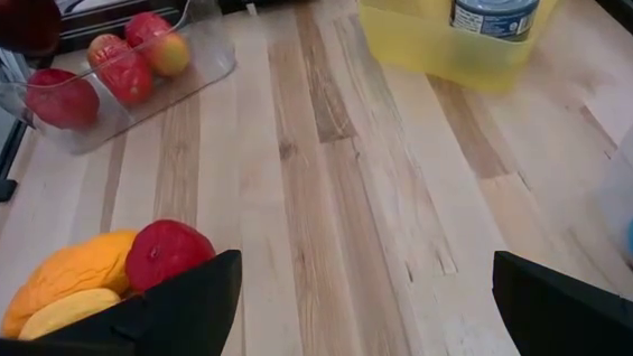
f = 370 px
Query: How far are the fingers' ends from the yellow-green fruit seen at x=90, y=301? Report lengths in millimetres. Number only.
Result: 258
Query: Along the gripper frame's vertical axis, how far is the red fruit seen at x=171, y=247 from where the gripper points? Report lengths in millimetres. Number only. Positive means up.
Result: -73
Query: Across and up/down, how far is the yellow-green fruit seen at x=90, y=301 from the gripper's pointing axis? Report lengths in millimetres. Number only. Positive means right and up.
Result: -194, -109
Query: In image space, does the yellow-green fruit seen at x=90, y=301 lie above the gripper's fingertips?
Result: no
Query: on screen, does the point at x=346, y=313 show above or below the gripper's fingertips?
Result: below
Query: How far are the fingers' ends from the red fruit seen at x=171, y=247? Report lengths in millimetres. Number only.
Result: 214
